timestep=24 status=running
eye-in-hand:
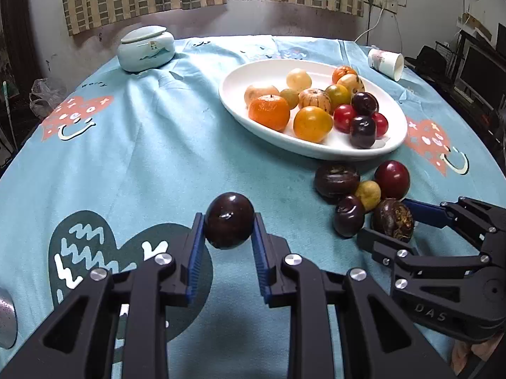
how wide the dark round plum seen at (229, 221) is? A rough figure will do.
25 millimeters.

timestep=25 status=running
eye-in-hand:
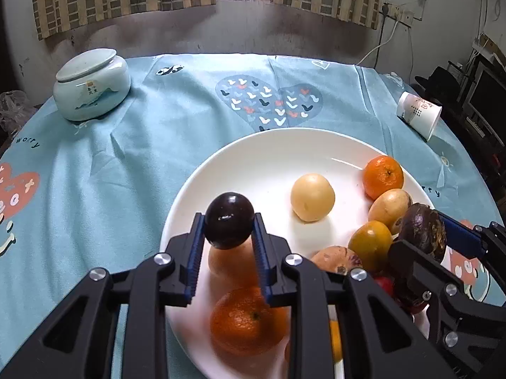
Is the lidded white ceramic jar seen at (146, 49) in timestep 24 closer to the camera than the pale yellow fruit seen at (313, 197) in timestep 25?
No.

